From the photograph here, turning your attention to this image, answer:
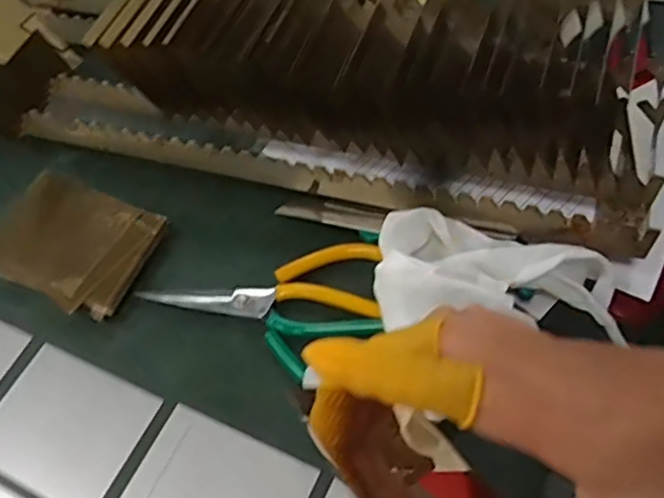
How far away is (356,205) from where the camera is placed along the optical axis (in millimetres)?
433

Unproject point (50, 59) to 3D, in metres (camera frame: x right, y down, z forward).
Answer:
(-0.233, -0.156, 0.515)

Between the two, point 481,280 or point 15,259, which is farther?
point 15,259

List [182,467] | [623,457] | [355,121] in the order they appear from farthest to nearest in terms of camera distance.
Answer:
[355,121] > [182,467] > [623,457]

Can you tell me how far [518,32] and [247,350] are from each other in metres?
0.369

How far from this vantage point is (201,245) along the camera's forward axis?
17.66 inches

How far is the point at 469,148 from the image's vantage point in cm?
40.4

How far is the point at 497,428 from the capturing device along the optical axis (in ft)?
0.656

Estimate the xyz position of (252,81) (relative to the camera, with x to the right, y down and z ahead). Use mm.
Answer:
(-53, -110, 413)

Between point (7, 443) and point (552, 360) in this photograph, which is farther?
point (7, 443)

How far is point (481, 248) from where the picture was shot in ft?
1.269

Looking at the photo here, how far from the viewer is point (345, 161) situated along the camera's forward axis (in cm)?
47.4

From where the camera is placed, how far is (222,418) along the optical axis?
0.376 meters

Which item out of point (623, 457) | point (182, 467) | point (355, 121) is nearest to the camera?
point (623, 457)

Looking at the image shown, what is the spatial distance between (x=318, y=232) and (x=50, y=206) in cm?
20.6

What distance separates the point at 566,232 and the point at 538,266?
32 millimetres

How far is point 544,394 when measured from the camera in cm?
20.3

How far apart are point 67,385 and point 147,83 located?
212mm

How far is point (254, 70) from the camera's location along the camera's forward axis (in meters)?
0.408

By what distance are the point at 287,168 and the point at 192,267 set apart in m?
0.097

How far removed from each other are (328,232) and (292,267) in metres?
0.038

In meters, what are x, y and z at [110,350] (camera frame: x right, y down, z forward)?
(-0.146, 0.067, 0.402)

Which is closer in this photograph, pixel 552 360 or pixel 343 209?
pixel 552 360
